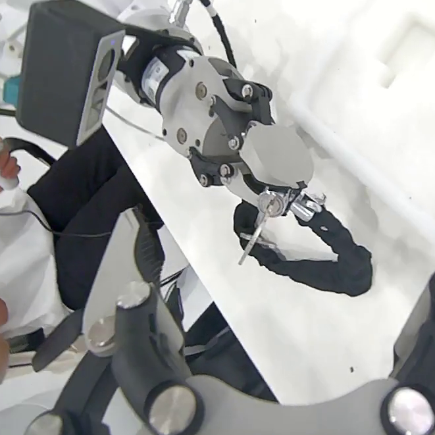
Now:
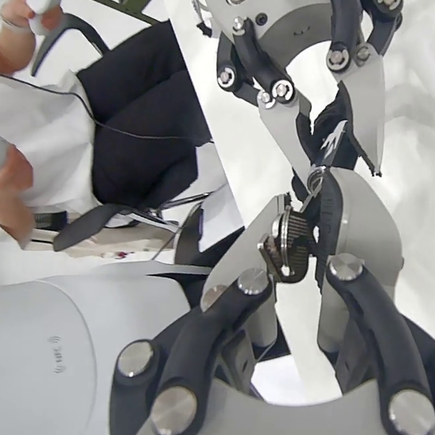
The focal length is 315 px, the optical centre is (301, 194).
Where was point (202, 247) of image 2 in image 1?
[186, 327]
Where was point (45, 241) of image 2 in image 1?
[24, 364]
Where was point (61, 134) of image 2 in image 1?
[21, 253]
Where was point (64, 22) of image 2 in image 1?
[11, 151]
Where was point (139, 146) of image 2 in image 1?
[100, 245]
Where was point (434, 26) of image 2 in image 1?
[307, 90]
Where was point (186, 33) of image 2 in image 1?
[120, 134]
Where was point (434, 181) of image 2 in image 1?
[352, 211]
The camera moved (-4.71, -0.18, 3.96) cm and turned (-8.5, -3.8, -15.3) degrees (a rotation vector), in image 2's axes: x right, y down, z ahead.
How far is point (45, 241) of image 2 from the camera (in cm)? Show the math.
Same point in image 1: (24, 364)
Lens distortion: too large to triangulate
Depth by eye ≈ 75.1 cm
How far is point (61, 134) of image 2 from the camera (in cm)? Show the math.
Same point in image 1: (21, 253)
Lens distortion: too large to triangulate
Depth by eye ≈ 63.8 cm
